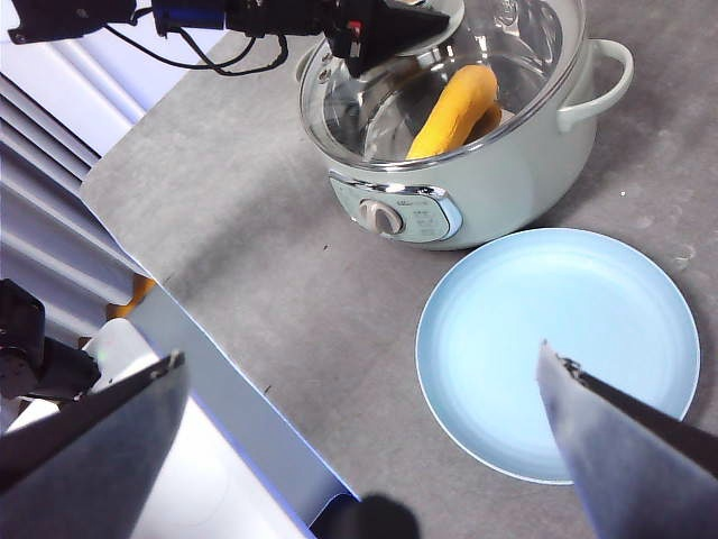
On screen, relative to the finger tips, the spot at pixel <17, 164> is higher.
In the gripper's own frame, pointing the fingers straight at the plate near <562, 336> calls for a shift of 15.4 cm to the right and 12.2 cm down.
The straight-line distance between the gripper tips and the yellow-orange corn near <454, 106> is 36.9 cm.
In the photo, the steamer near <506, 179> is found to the right of the gripper.
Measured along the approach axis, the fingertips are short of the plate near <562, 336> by 23.6 cm.
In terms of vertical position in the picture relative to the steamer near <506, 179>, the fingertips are further down.
